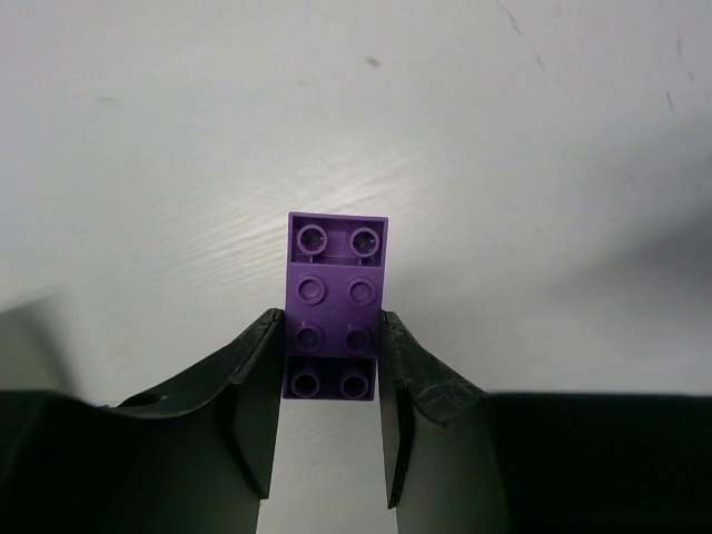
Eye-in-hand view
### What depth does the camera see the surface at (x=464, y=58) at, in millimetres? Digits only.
326

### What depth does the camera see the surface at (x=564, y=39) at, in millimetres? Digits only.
325

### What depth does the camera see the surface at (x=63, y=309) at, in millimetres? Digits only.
334

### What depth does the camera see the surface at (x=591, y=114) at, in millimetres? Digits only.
326

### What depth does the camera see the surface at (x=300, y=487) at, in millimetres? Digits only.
335

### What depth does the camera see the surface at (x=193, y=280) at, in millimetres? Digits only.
333

